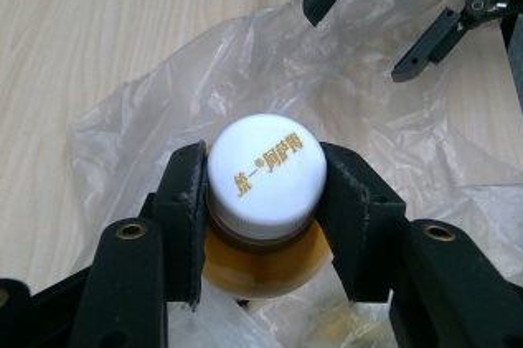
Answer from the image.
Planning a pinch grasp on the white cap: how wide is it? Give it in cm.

2.9 centimeters

